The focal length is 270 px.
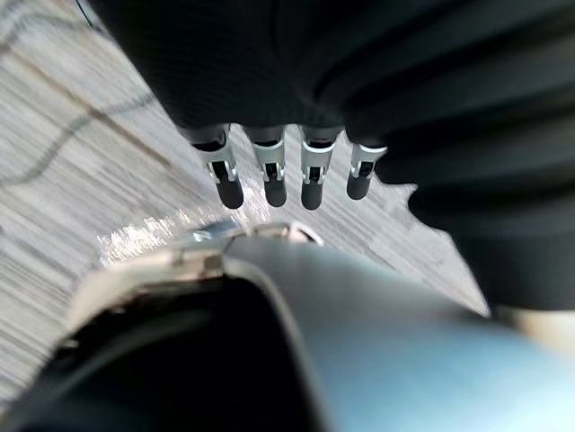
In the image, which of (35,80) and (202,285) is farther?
(35,80)

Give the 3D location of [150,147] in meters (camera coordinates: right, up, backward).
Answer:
(-0.300, 0.160, -0.565)

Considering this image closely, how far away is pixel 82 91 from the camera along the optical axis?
1.787 feet

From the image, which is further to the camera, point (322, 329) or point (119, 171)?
point (119, 171)

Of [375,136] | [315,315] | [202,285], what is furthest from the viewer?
[202,285]

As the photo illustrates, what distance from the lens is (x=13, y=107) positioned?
0.522m

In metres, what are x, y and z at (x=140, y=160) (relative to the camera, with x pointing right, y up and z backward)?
(-0.319, 0.132, -0.563)

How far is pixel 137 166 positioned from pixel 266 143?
21.01 inches

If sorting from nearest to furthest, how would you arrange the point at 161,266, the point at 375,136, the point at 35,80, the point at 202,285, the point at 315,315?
the point at 375,136
the point at 315,315
the point at 202,285
the point at 161,266
the point at 35,80

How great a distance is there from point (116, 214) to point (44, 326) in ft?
0.896

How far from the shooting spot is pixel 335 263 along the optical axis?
0.163 m

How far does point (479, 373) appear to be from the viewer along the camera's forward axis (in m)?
0.061

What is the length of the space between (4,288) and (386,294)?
771mm

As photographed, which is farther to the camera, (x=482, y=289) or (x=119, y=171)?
(x=119, y=171)

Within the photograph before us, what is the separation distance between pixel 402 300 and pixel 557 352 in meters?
0.038

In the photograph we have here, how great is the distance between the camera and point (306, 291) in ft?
0.350

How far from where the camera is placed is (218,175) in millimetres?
155

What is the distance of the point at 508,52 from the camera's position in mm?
43

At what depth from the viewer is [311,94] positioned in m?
0.066

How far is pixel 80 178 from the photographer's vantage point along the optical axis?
1.814 feet

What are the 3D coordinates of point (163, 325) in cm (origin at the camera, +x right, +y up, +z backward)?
(-6.0, -4.6, -12.3)

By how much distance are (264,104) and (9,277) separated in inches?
29.41

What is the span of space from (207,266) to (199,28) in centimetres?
15.7
